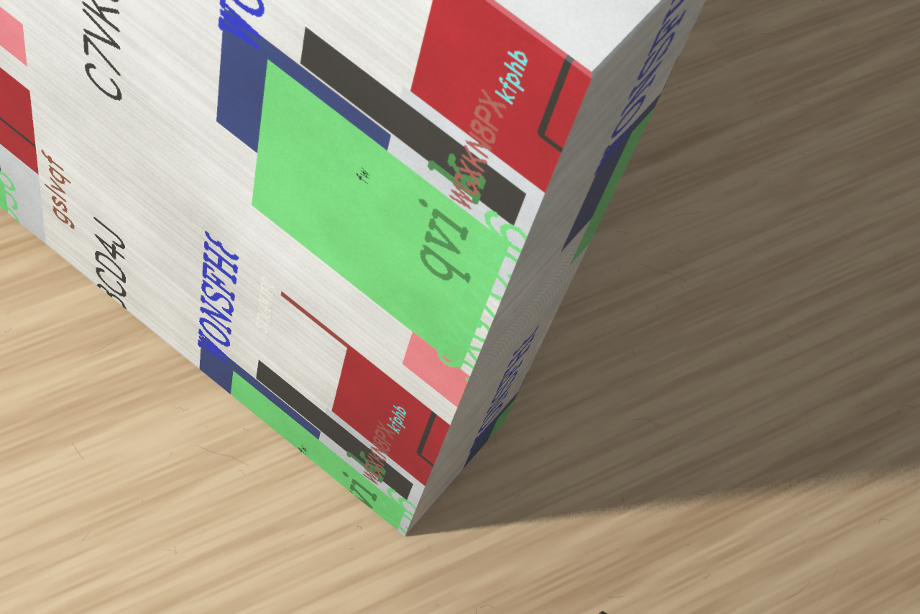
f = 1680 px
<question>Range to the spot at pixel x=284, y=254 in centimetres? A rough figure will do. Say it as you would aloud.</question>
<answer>forty-eight centimetres</answer>
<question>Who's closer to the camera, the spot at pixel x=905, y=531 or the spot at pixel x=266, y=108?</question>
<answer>the spot at pixel x=266, y=108</answer>
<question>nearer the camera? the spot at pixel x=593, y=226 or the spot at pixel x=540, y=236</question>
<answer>the spot at pixel x=540, y=236</answer>
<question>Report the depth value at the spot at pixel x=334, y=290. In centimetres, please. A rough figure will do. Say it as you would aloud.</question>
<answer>forty-seven centimetres</answer>
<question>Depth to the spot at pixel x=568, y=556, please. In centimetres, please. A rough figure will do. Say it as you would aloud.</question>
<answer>fifty-eight centimetres</answer>
